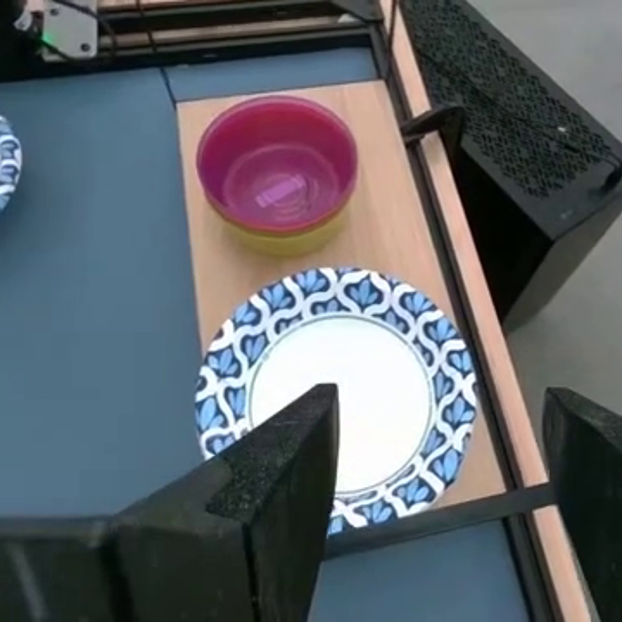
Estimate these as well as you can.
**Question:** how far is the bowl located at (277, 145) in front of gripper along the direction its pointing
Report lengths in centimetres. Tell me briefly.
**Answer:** Roughly 38.3 cm.

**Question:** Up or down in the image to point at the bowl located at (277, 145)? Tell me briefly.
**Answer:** Up, in the image.

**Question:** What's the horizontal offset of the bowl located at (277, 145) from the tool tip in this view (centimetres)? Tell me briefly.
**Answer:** 10.3 cm to the left.

